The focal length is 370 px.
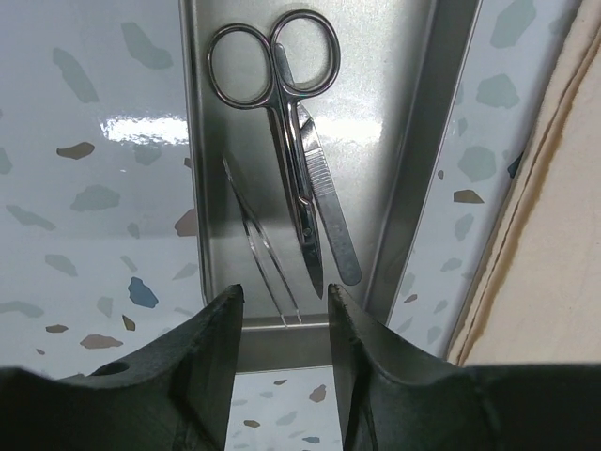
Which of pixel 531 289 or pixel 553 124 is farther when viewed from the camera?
pixel 531 289

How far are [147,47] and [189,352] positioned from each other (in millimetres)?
105

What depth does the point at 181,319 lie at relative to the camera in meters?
0.20

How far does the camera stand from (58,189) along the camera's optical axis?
15.0 centimetres

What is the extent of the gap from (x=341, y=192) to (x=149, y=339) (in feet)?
0.44

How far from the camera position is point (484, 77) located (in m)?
0.15

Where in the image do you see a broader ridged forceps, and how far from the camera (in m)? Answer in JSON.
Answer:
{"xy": [329, 221], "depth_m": 0.178}

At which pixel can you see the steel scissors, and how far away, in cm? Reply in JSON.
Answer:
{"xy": [283, 132], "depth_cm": 15.0}

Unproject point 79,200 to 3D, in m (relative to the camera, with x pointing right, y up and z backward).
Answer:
(-0.096, 0.012, -0.153)

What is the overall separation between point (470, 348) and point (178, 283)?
191 mm

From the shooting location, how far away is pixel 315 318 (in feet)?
0.70

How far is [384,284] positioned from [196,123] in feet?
0.40

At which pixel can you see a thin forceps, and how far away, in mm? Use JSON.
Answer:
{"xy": [243, 205], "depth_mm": 166}

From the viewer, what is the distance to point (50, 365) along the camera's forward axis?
0.20 meters

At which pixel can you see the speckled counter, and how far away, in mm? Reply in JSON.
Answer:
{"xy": [95, 141], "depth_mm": 141}

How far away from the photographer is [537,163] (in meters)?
0.17

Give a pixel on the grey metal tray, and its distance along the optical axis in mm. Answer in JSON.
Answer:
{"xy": [427, 141], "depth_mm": 147}

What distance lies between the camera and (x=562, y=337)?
25.6 cm

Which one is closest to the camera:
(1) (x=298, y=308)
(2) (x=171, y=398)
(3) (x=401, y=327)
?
(2) (x=171, y=398)

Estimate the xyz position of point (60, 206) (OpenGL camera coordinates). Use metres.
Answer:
(-0.104, 0.009, -0.154)

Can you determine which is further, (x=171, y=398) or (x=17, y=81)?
(x=17, y=81)

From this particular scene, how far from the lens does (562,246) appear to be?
20.4cm
